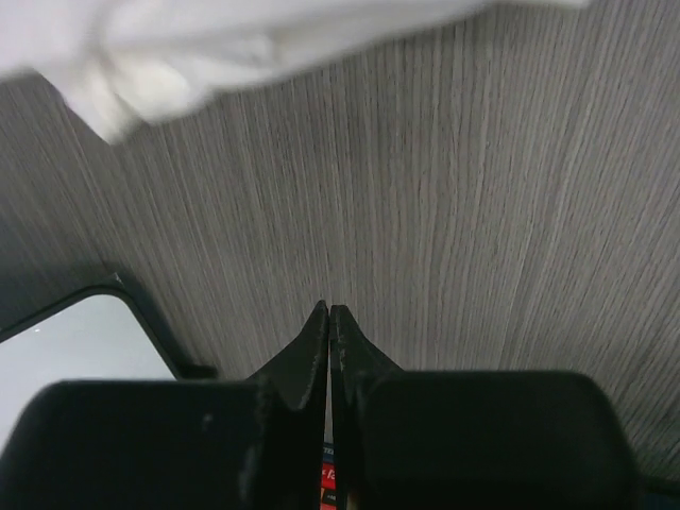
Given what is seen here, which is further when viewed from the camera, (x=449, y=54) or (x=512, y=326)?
(x=512, y=326)

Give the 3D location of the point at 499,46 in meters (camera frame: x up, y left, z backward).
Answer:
(0.079, -0.060, -0.155)

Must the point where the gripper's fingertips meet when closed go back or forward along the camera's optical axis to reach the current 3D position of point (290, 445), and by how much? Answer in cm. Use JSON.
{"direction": "back", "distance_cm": 10.0}

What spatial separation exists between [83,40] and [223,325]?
0.194 metres

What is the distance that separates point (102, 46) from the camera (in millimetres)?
201

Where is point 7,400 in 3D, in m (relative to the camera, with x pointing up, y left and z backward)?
(-0.090, 0.210, -0.260)

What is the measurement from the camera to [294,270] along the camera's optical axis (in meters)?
0.255

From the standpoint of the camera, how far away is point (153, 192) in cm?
25.0

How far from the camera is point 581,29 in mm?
146

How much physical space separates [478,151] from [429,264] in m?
0.067

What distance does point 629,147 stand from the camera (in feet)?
0.535

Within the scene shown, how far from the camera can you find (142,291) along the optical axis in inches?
12.30

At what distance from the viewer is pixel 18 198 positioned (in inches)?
11.39

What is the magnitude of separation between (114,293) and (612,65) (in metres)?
0.299

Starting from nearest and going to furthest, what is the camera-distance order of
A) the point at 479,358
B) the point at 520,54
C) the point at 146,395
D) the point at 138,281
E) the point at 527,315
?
the point at 146,395 < the point at 520,54 < the point at 527,315 < the point at 479,358 < the point at 138,281

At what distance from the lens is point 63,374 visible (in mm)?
276

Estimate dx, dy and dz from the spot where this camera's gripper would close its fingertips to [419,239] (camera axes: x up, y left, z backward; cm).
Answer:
(2.7, -4.4, -6.7)

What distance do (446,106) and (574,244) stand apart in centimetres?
8.9

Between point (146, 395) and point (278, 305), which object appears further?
point (278, 305)

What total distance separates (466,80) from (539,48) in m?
0.027

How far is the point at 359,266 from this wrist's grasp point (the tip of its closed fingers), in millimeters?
92

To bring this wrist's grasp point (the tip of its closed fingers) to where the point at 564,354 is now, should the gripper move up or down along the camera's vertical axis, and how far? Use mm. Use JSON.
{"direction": "down", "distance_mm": 37}

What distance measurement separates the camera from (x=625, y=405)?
245 millimetres

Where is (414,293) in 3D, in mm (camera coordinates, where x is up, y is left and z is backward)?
(-21, -42, -239)

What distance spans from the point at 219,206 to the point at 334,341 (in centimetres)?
16.1

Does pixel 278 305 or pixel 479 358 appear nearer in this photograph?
pixel 479 358

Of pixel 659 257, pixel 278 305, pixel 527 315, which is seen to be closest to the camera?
pixel 659 257
